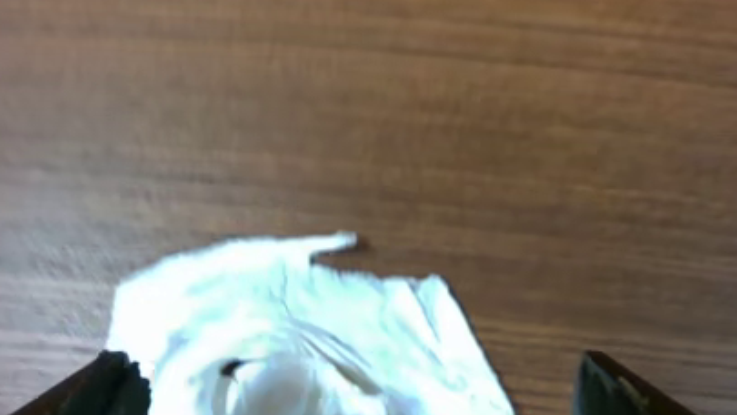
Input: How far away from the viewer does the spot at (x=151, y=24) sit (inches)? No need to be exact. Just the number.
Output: 6
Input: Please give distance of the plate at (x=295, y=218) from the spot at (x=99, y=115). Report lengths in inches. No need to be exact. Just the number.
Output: no plate in view
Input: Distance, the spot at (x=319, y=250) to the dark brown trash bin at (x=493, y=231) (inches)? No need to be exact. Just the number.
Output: not in frame
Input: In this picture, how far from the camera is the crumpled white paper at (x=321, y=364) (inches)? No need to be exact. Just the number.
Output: 5
